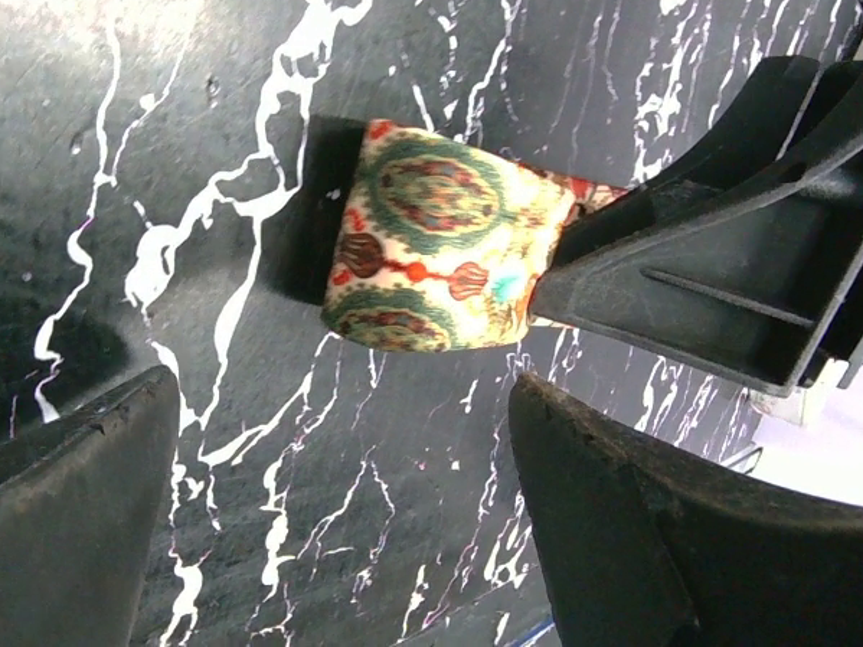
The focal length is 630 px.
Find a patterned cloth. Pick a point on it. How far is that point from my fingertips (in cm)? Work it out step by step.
Where the fingertips would meet: pixel (341, 381), depth ≈ 14.9 cm
Patterned cloth: pixel (458, 215), depth ≈ 16.3 cm
Forward = object depth − fingertip depth = 16.3 − 14.9 = 1.4 cm
Right of the fingertips ≈ 3.0 cm
Down from the fingertips ≈ -4.2 cm
Distance = √(forward² + right² + down²) = √(1.4² + 3.0² + (-4.2)²) = 5.3 cm
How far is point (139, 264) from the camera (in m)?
0.149
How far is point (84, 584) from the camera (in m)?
0.097
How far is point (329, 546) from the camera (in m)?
0.237
